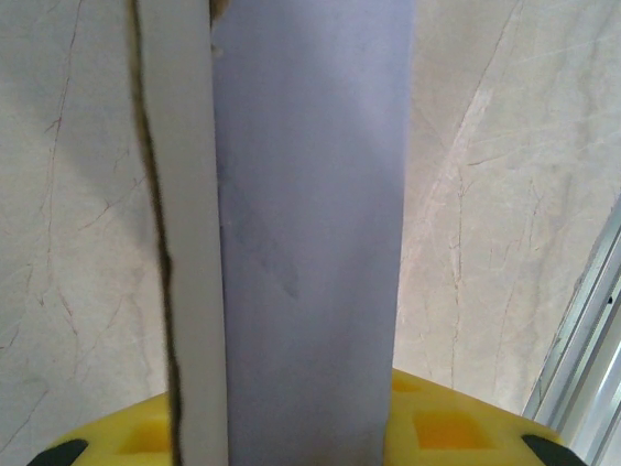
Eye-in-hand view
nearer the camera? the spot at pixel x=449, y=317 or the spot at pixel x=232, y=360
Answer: the spot at pixel x=232, y=360
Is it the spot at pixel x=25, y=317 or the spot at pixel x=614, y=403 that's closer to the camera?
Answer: the spot at pixel x=25, y=317
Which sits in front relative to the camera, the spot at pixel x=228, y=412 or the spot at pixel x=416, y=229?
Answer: the spot at pixel x=228, y=412
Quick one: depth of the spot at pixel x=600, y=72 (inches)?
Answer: approximately 8 in
